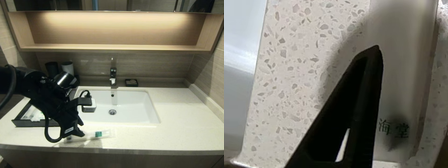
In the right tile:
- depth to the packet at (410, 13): 7 in
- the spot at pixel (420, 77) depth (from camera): 8 in
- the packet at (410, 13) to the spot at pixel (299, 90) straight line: 3 in
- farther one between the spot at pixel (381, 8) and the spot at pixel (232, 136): the spot at pixel (232, 136)
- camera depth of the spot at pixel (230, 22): 15 in
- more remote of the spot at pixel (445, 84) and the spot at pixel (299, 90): the spot at pixel (299, 90)
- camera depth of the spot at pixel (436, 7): 7 in
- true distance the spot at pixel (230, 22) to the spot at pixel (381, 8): 9 in
